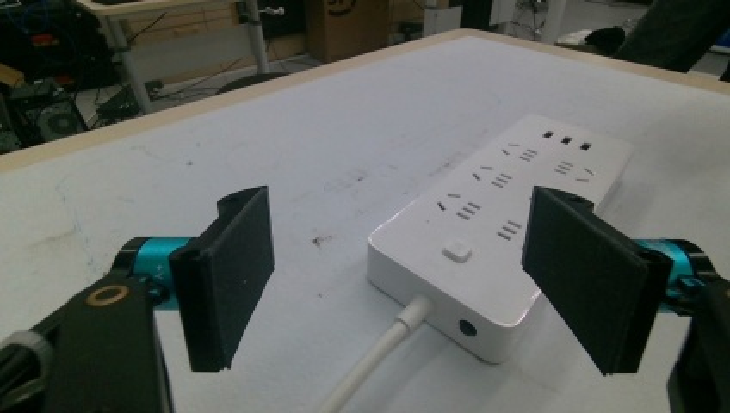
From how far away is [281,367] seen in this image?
17.7cm

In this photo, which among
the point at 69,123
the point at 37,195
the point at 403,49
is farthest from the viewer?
the point at 69,123

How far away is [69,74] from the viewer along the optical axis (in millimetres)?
2144

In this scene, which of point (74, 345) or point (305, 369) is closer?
point (74, 345)

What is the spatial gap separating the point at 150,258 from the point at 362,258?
161mm

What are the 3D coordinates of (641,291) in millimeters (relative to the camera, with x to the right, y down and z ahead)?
(50, 15, 67)

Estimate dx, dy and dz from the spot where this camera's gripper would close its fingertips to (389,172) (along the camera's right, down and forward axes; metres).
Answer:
(0.010, -0.030, 0.194)

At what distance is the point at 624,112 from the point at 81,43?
268.1 cm

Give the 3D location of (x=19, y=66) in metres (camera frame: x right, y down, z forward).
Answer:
(-1.873, -0.762, 2.016)

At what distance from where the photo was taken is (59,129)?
4.244 ft

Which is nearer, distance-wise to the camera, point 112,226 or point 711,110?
point 112,226

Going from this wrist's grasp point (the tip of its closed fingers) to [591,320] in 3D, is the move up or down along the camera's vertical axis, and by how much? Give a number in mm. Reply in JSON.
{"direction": "down", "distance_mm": 23}

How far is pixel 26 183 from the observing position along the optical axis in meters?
0.30

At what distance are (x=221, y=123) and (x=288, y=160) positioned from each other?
11.2cm

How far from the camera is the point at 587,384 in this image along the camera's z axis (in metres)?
0.17

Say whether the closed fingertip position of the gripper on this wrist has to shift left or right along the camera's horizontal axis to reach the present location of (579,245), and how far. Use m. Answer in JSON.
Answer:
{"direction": "right", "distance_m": 0.039}

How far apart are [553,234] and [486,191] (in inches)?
5.61

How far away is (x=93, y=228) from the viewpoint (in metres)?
0.26

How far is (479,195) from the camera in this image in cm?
23.1

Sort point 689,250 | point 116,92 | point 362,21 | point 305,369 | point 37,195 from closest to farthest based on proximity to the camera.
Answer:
1. point 689,250
2. point 305,369
3. point 37,195
4. point 116,92
5. point 362,21

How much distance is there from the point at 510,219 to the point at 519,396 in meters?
0.09

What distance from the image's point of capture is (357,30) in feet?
8.58

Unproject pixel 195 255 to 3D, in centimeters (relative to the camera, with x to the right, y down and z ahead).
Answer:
(-3.3, 0.9, 7.1)

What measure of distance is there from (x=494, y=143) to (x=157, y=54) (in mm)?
1755

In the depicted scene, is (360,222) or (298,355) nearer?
(298,355)

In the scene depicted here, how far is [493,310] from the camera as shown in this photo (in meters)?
0.17

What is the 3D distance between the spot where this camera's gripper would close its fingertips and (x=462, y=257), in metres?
0.09
